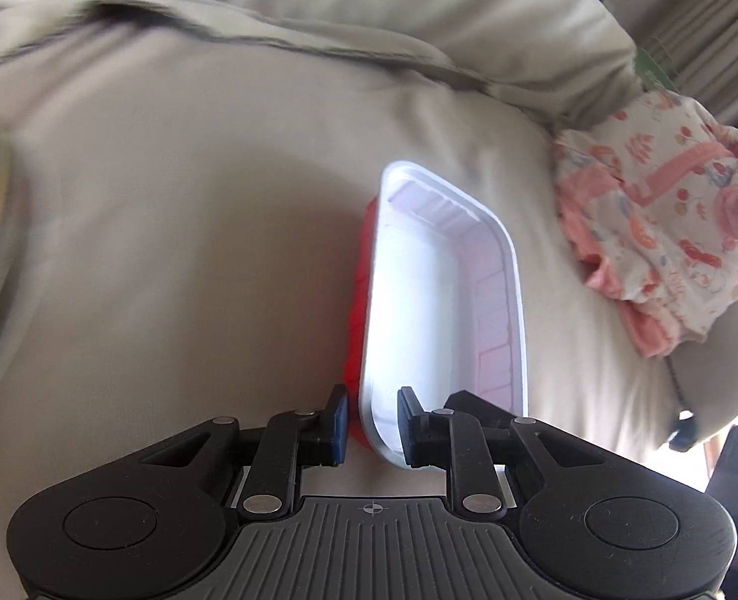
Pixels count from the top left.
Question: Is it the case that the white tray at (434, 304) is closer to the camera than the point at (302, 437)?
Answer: No.

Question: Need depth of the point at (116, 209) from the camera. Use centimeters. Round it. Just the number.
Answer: 17

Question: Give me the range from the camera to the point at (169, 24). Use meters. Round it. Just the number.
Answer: 0.24

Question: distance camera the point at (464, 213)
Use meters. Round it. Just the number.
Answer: 0.23

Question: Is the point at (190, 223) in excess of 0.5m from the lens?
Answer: No.

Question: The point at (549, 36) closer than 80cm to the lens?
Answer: Yes.

